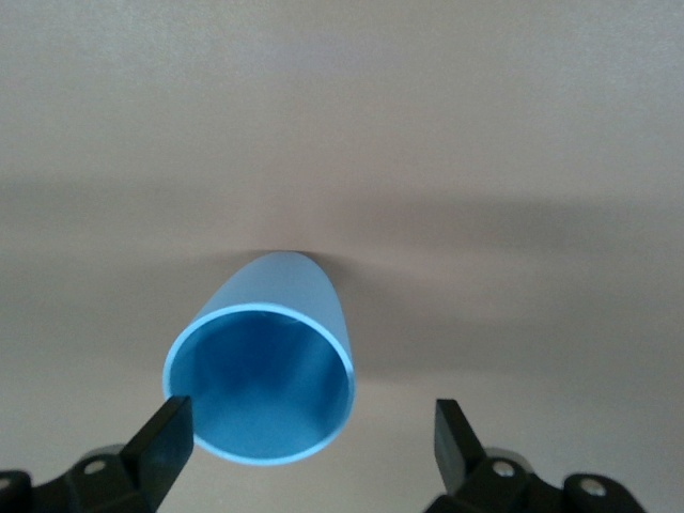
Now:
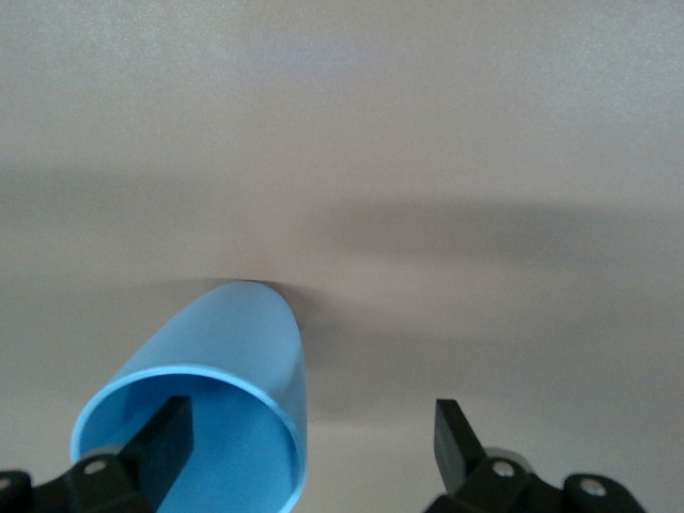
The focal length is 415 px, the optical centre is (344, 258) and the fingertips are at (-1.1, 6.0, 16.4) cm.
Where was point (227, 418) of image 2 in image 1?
[276, 370]
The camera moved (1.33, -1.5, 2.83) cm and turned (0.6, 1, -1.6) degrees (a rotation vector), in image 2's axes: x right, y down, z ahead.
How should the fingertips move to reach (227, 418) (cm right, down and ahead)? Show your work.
In image 1: (276, 370)
Lens distortion: small
Without the rotation = (276, 370) rotated by (-0.6, -1, 1.6) degrees = (265, 373)
Shift in y = 373 − 418 = -45 px
Pixels from centre = 373 − 258 = 115 px
Depth = (focal length × move down − pixels from centre × move ahead) ÷ shift = (415 × (-1.5) − 115 × 2.83) ÷ (-45) = (-622.5 − 325.45) ÷ (-45) = -947.95 ÷ (-45) = 21.1 cm
Right of the camera = (x − centre x) × depth ÷ focal length = (227 − 344) × 21.1 ÷ 415 = -5.9 cm
Down from the camera = (y − centre y) × depth ÷ focal length = (418 − 258) × 21.1 ÷ 415 = 8.1 cm
From the fingertips = (right, down, depth) − fingertips = (-5.9, 8.1, 21.1) − (-1.1, 6.0, 16.4) = (-4.8, 2.1, 4.7) cm
If I closed now, would that point be between the fingertips? no
